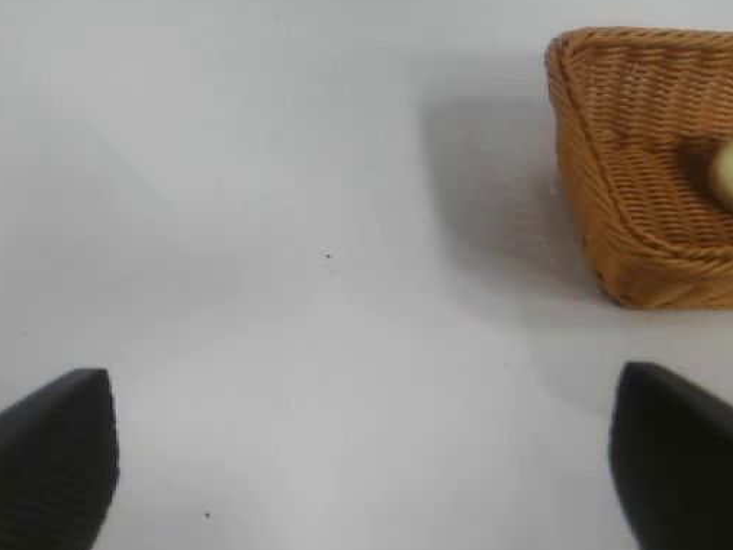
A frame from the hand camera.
Quick sanity check: the spot at pixel (328,61) more than 290 mm out from the camera?

Yes

does the spot at pixel (619,260) sit further than 500 mm away from the lens

No

Tell me the distance between the camera and the spot at pixel (231,84).

Around 548 mm

How do the spot at pixel (145,324) and the spot at pixel (260,7) compare, which is closer to the camera?

The spot at pixel (145,324)

How far away does the spot at pixel (357,540) sit from the point where this was shot?

Around 361 mm

The spot at pixel (407,282): less than 1100 mm from camera?

Yes

